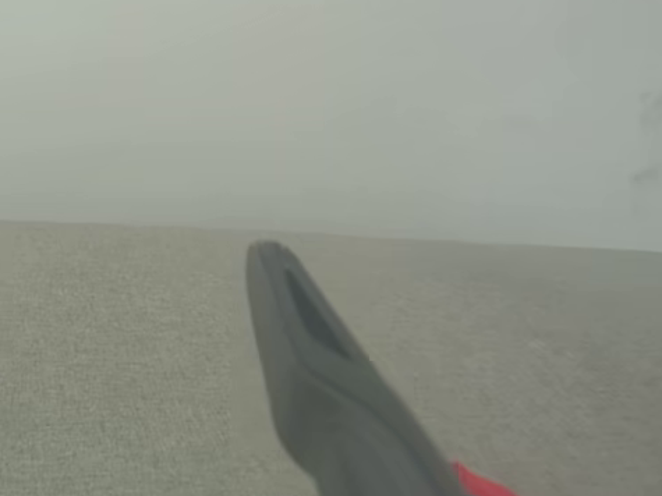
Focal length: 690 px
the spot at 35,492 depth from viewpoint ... 25.6 centimeters.
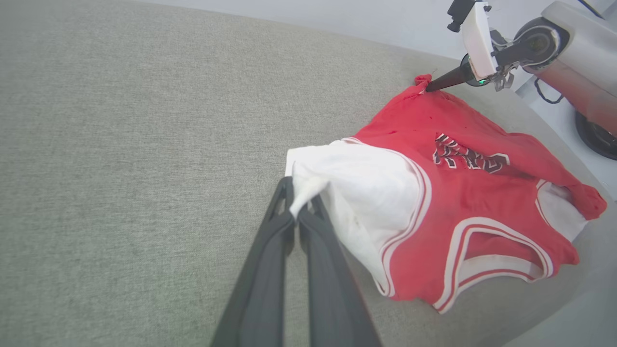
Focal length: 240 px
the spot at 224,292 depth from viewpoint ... 15.3 centimeters.
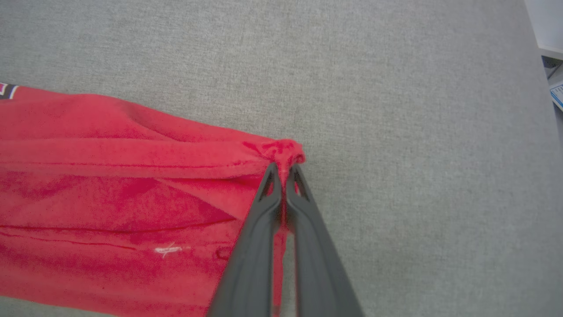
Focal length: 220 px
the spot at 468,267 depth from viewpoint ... 15.9 centimeters.
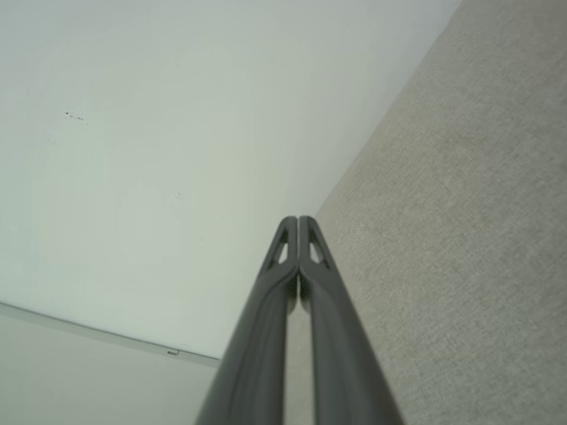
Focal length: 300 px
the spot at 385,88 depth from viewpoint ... 55.8 centimeters.
